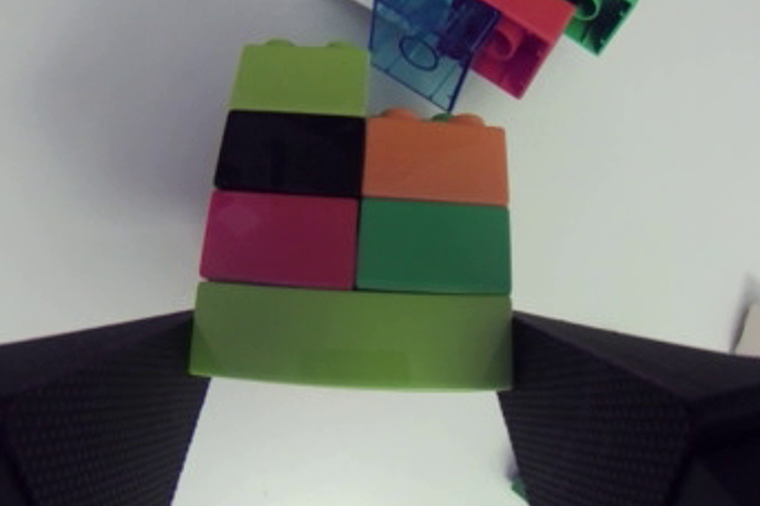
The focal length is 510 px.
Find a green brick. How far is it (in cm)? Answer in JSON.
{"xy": [340, 338], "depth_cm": 9.8}
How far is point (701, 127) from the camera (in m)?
0.210
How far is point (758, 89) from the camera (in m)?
0.225
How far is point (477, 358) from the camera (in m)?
0.098
